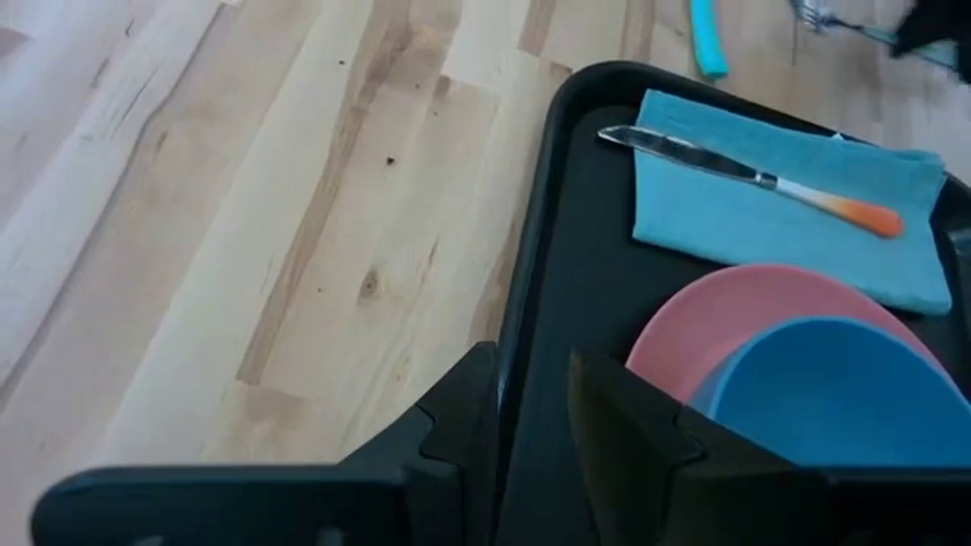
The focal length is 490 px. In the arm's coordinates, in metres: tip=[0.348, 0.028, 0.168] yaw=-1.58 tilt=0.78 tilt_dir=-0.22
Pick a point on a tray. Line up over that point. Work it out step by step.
Tray: pixel (595, 279)
Going straight down, the gripper lands at: (446, 439)
Offset right in the picture ≈ 0.089 m
Offset up in the picture ≈ 0.096 m
Picture right, in the arm's axes = (cos(yaw), sin(yaw)) = (cos(-1.58), sin(-1.58)) = (-0.009, -1.000)
Picture up, in the arm's axes = (-sin(yaw), cos(yaw)) = (1.000, -0.009)
Move = offset right × picture right + offset up × picture up = 0.089 × (-0.009, -1.000) + 0.096 × (1.000, -0.009) = (0.095, -0.090) m
Target = tip + move = (0.348, 0.028) + (0.095, -0.090) = (0.443, -0.062) m
Length of the move = √(0.095² + (-0.090)²) = 0.131 m
Lined up already (within 0.02 m)? 0.131 ≥ 0.02, so no
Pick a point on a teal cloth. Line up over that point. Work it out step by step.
Teal cloth: pixel (709, 217)
Going straight down, the gripper lands at: (446, 439)
Offset right in the picture ≈ 0.170 m
Offset up in the picture ≈ 0.143 m
Picture right, in the arm's axes = (cos(yaw), sin(yaw)) = (cos(-1.58), sin(-1.58)) = (-0.009, -1.000)
Picture up, in the arm's axes = (-sin(yaw), cos(yaw)) = (1.000, -0.009)
Move = offset right × picture right + offset up × picture up = 0.170 × (-0.009, -1.000) + 0.143 × (1.000, -0.009) = (0.141, -0.171) m
Target = tip + move = (0.348, 0.028) + (0.141, -0.171) = (0.489, -0.143) m
Length of the move = √(0.141² + (-0.171)²) = 0.222 m
Lined up already (within 0.02 m)? 0.222 ≥ 0.02, so no
